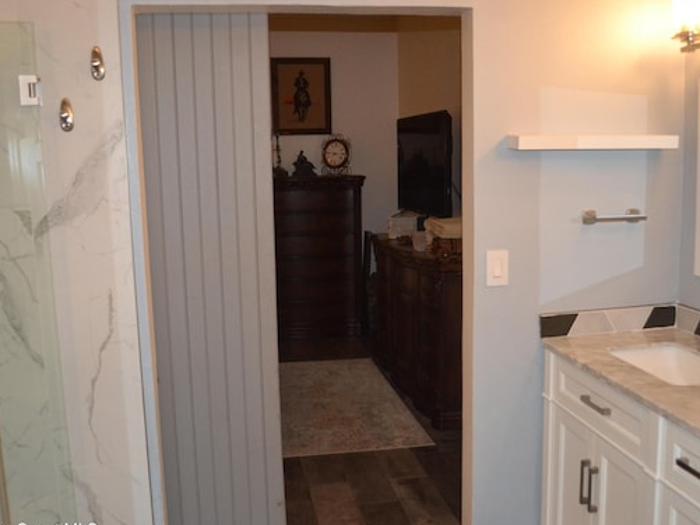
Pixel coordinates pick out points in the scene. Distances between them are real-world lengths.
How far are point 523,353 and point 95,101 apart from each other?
168cm

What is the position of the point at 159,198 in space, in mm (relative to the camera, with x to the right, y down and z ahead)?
(-640, -214, 2458)

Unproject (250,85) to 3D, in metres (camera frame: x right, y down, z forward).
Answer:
(-0.34, -0.60, 2.47)

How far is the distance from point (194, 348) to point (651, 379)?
1.49m

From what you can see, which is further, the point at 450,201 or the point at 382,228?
the point at 382,228

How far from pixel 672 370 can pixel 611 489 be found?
0.52 meters

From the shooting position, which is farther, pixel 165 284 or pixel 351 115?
pixel 351 115

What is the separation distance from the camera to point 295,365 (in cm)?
540

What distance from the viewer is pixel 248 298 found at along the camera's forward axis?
2568 mm

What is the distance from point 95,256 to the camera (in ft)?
7.48

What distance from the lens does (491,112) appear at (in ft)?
8.20

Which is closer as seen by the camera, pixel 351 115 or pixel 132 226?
pixel 132 226

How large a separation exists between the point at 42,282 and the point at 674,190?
221 cm

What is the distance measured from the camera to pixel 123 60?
224cm

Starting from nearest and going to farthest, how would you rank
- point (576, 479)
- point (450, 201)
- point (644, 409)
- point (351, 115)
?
point (644, 409) < point (576, 479) < point (450, 201) < point (351, 115)

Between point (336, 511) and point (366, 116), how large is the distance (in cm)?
404

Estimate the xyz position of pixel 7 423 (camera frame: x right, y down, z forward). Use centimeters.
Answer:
(-103, 49, 221)

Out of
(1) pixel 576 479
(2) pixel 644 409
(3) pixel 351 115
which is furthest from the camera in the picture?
(3) pixel 351 115

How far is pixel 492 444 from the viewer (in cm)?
269

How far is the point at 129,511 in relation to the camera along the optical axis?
95.2 inches

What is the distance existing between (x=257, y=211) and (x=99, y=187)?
0.53 metres

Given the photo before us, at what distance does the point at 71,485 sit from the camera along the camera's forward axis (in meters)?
2.37

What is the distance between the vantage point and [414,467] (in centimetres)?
361
